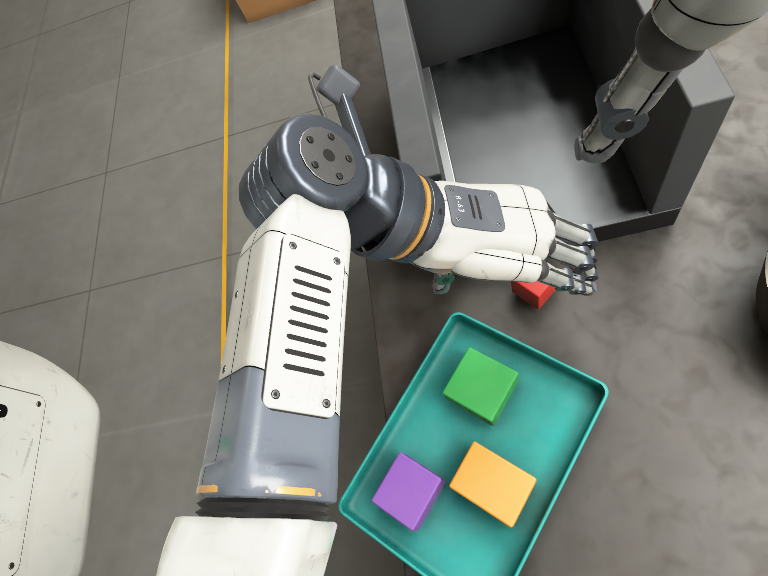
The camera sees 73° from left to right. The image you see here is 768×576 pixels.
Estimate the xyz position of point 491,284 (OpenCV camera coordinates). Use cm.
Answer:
(11.3, -0.4, 54.3)

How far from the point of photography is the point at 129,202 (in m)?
1.871

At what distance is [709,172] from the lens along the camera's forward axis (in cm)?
53.0

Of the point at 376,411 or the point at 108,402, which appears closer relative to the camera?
the point at 376,411

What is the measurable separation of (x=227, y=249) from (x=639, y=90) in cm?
160.1

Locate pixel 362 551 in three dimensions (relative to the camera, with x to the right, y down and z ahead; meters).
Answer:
(-0.050, 0.616, 1.208)

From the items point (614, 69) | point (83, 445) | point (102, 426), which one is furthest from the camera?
point (102, 426)

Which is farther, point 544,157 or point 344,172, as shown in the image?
point 544,157

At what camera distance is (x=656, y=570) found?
1.349 feet

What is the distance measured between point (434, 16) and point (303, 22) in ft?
5.452

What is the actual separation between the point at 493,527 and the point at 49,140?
7.839ft

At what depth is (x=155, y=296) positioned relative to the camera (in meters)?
1.668

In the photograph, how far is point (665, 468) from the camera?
43.7 centimetres

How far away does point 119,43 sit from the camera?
228.8 cm

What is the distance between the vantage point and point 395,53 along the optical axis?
1.509 ft

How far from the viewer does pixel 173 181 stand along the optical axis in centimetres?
185.6

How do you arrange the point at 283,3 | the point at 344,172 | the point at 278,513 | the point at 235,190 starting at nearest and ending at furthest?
the point at 278,513 < the point at 344,172 < the point at 235,190 < the point at 283,3

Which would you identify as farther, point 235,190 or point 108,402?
point 235,190

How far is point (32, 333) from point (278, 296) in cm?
188.9

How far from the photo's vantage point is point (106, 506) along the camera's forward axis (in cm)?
142.0

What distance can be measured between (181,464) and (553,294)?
1.242m

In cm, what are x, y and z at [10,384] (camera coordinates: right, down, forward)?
(-29.3, 7.6, 40.6)

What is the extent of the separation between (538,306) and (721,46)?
0.379 metres
